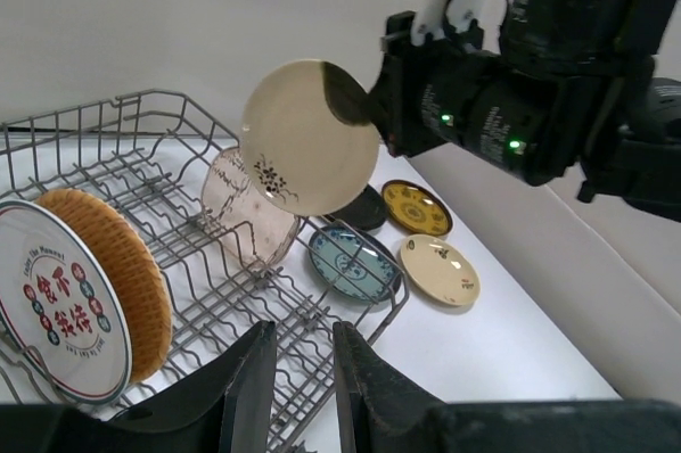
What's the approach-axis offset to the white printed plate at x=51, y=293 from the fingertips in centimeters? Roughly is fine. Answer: 14 cm
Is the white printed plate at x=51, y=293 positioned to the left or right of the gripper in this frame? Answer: left
